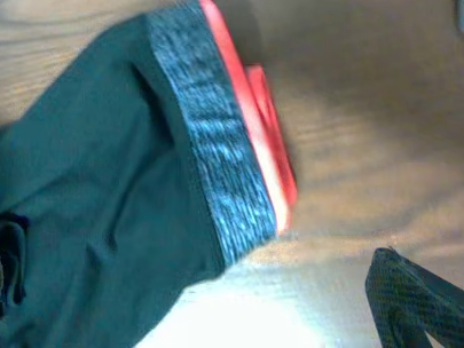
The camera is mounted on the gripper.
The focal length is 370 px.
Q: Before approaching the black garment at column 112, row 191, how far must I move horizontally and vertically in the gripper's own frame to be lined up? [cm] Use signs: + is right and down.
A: [-5.1, 7.0]
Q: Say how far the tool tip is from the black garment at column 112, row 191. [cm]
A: 17.4
